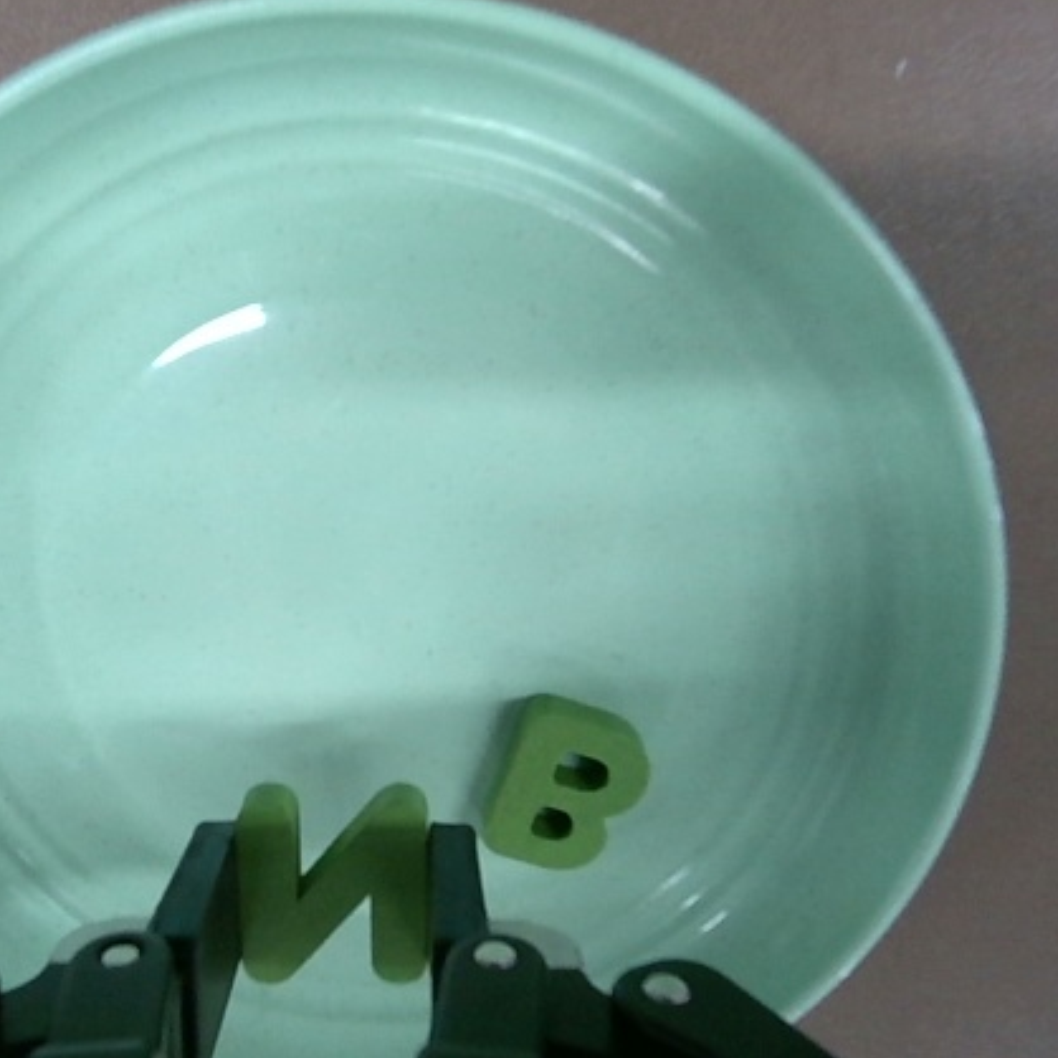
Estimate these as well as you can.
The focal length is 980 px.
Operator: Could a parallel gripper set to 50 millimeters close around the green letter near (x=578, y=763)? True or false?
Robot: True
